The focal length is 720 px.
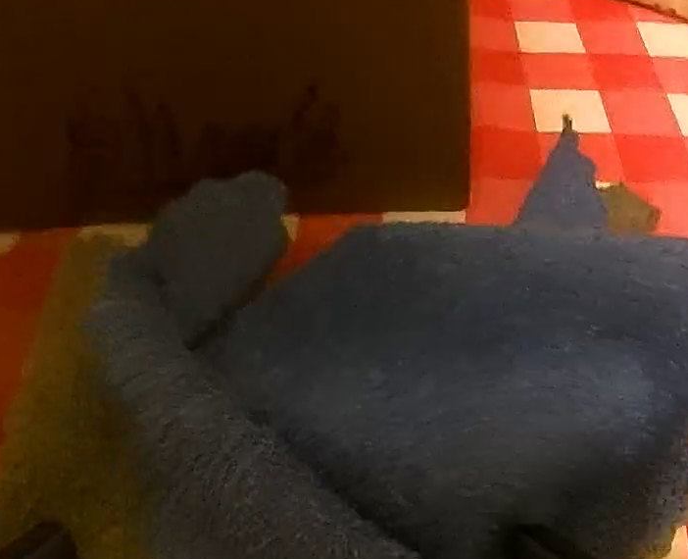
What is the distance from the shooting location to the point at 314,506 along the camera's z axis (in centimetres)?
12.8

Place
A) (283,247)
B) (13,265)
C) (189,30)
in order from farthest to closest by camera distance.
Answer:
(13,265) > (283,247) > (189,30)

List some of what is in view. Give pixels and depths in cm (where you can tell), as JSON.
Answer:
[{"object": "brown cardboard box", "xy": [99, 52], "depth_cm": 19.1}, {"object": "grey-green cloth", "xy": [60, 425]}, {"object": "fluffy blue cloth", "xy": [442, 366], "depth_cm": 15.0}]

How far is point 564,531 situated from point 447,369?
0.041 meters

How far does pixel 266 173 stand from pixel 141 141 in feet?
0.131

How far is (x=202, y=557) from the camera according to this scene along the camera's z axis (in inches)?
4.96

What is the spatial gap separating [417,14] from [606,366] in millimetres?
98

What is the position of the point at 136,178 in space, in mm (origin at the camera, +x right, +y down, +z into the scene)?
(-67, -33, 230)

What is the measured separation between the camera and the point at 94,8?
0.180 m

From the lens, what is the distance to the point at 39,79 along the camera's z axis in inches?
7.83

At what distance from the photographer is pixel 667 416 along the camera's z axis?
13.4 centimetres

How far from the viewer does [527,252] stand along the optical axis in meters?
0.155

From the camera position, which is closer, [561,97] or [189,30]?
[189,30]

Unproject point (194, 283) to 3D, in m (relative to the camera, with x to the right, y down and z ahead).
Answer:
(-0.039, 0.001, 0.188)

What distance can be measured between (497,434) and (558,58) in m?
0.202

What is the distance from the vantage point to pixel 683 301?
141 millimetres

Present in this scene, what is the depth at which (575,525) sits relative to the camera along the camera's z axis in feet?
0.437

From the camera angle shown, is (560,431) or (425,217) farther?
(425,217)
